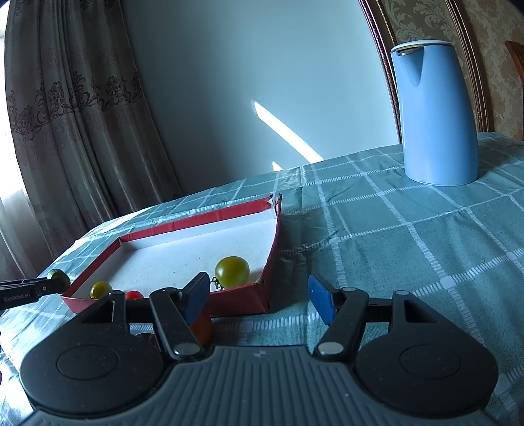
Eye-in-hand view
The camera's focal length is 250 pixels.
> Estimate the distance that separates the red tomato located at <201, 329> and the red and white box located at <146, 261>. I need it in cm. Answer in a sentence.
In the real scene, the red tomato located at <201, 329> and the red and white box located at <146, 261> are separated by 23.5 centimeters, point to point.
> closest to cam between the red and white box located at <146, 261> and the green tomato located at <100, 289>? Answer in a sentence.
Looking at the red and white box located at <146, 261> and the green tomato located at <100, 289>, the camera sits closer to the green tomato.
